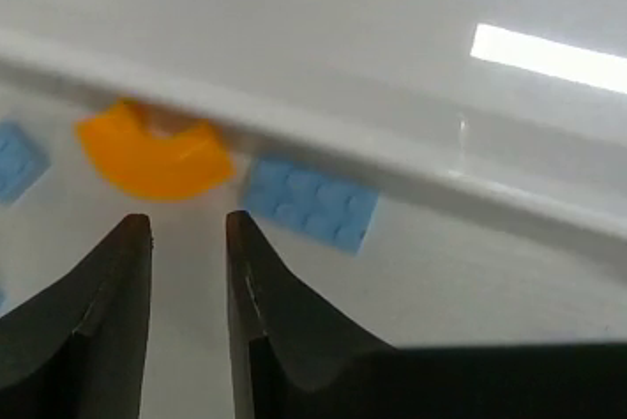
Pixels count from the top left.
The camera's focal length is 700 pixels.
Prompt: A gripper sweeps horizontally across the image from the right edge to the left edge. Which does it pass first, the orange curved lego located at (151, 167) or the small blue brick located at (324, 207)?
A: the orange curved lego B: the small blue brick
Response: B

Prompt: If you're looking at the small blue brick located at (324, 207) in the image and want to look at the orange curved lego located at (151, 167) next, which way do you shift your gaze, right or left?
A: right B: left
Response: B

